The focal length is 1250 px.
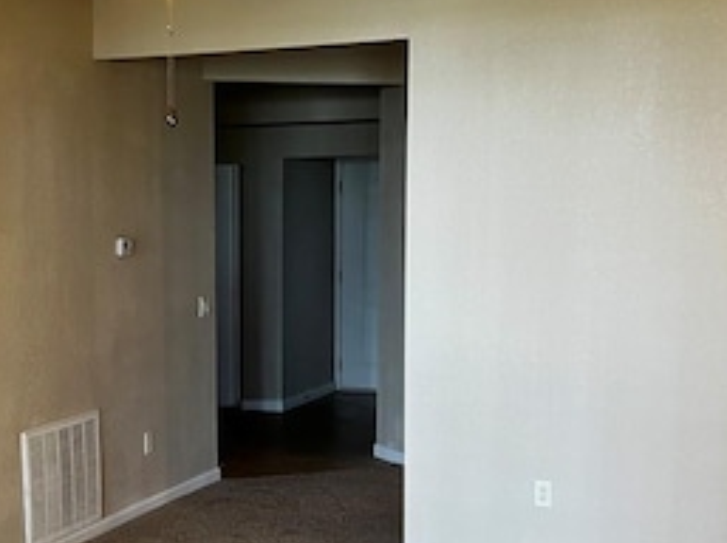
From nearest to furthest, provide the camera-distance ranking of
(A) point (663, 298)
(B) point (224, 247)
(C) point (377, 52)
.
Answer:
1. (A) point (663, 298)
2. (C) point (377, 52)
3. (B) point (224, 247)

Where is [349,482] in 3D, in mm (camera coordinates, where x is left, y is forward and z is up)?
(82, 6999, -1186)

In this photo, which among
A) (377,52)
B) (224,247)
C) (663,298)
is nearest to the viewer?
(663,298)

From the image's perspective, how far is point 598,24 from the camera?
510 cm

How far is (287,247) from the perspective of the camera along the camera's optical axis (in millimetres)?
9554

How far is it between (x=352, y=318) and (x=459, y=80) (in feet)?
18.6

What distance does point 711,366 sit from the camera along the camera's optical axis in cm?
501

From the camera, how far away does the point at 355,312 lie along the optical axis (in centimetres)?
1081

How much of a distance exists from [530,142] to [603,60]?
412 mm

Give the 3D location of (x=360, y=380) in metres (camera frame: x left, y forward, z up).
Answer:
(0.03, 10.73, -0.94)

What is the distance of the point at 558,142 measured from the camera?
5.15 m

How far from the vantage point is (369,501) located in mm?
6522

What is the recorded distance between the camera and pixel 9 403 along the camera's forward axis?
5.06m

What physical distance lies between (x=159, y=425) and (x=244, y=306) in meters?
3.17

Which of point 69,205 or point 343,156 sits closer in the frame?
point 69,205

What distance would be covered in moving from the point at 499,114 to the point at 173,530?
2430 mm

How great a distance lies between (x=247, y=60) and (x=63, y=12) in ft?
4.15

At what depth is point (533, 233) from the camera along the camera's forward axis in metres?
5.19

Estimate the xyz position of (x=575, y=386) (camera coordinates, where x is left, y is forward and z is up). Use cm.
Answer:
(-85, 517, -47)

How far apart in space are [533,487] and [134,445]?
2020 mm

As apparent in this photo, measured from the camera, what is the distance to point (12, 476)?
200 inches

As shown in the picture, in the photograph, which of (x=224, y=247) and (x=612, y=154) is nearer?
(x=612, y=154)

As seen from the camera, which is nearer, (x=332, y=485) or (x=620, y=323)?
(x=620, y=323)
